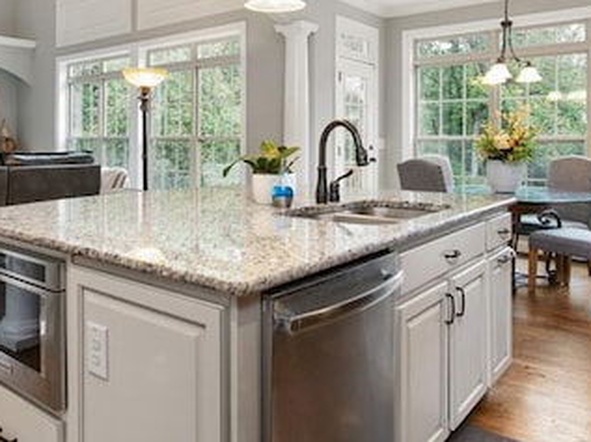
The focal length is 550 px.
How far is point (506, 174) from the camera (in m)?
4.117
